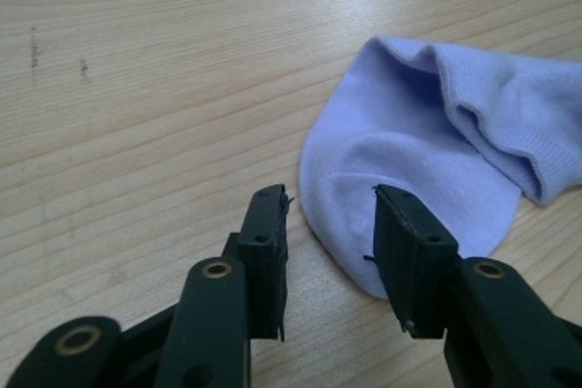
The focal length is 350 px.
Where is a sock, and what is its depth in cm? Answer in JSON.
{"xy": [469, 125], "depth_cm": 12.4}
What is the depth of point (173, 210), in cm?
12.5
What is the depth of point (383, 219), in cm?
8.8
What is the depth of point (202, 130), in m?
0.143
